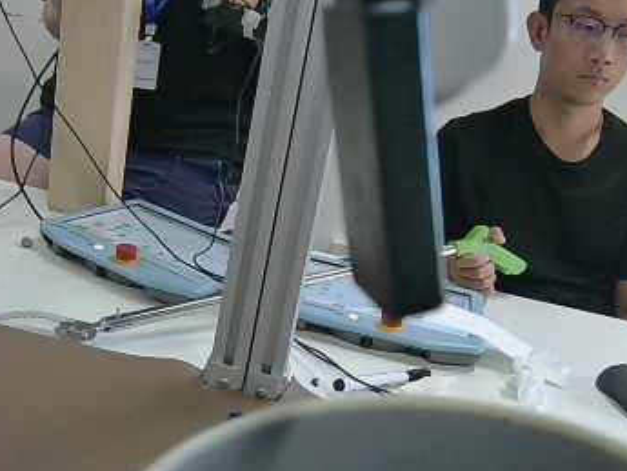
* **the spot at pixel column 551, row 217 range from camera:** 1.5 m
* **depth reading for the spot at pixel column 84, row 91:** 1.3 m
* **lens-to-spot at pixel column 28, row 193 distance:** 1.4 m
